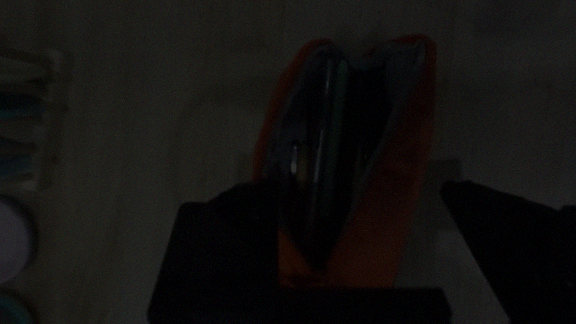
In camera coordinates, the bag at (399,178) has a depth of 23 cm.
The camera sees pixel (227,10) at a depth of 30 cm.
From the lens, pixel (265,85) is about 30 cm away.
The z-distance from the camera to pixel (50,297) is 34 cm.
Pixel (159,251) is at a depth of 32 cm.
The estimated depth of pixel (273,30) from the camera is 30 cm.
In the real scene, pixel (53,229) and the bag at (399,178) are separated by 31 cm, point to point.
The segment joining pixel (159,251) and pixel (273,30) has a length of 22 cm.
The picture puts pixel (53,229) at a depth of 33 cm.
